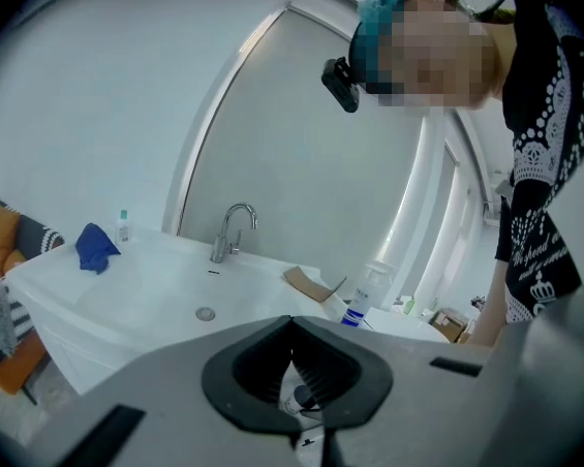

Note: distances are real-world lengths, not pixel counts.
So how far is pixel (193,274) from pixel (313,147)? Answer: Pixel (313,147) lies at a distance from pixel (193,274) of about 89.9 cm.
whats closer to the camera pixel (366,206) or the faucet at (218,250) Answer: Of the faucet at (218,250) and pixel (366,206), the one nearer the lens is the faucet at (218,250).
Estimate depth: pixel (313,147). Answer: From where the picture was taken, pixel (313,147) is about 86.8 cm away.
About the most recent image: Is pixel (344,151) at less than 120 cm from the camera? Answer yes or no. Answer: yes
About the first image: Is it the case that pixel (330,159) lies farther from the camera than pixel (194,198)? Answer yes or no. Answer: yes
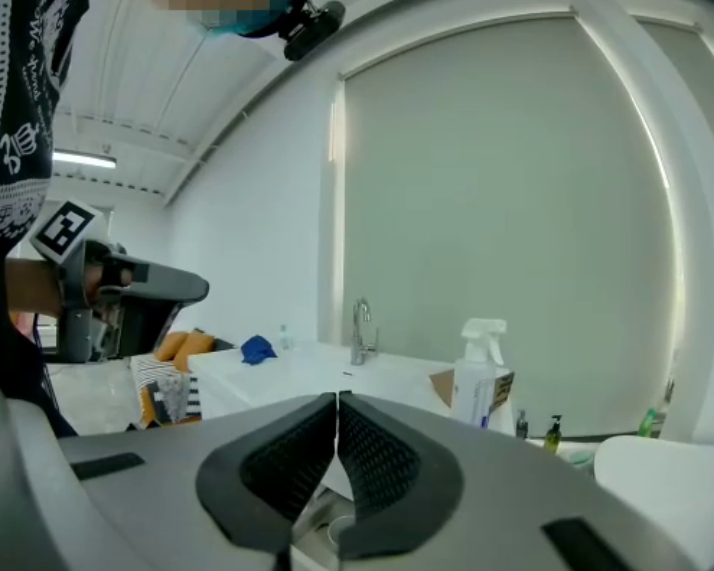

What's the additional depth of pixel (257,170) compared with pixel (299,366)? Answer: Along the viewing axis, pixel (257,170) lies beyond pixel (299,366) by 59.4 cm.
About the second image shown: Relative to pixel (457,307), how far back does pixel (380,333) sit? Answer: From the camera, pixel (380,333) is more distant than pixel (457,307) by 17.4 cm.
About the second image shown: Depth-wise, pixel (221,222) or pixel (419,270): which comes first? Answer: Looking at pixel (221,222) and pixel (419,270), the camera sits closer to pixel (419,270).
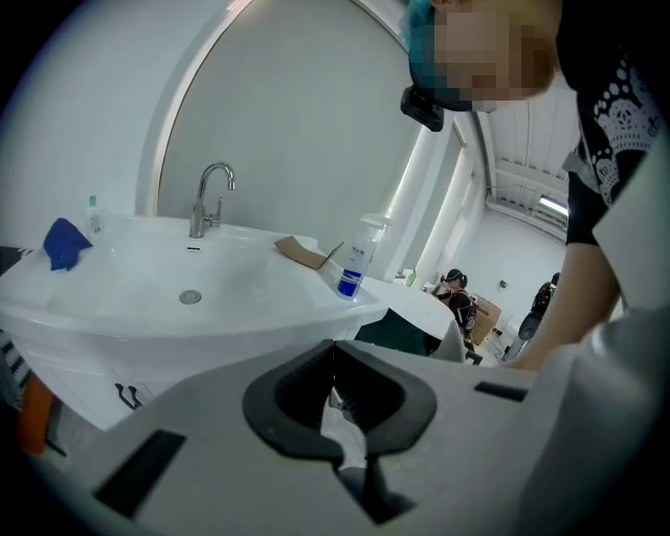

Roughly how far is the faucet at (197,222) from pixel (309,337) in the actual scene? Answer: The Euclidean distance from the faucet at (197,222) to pixel (309,337) measures 50.6 cm.
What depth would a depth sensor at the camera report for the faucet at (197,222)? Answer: Seen from the camera, the faucet at (197,222) lies at a depth of 41.8 cm.
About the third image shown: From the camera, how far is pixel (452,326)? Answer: Pixel (452,326) appears at a camera distance of 48.5 cm.
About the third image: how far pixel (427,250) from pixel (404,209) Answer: Measured in 3D, the distance from pixel (427,250) to pixel (404,209) is 107.3 cm.
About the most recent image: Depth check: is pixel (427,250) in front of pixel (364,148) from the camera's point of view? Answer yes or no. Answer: no
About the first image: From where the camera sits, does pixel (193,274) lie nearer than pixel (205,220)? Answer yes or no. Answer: yes
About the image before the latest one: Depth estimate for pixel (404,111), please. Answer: The distance between the lens and pixel (404,111) is 97.7 cm.
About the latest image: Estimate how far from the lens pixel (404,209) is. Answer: The distance between the lens and pixel (404,209) is 125.1 cm.
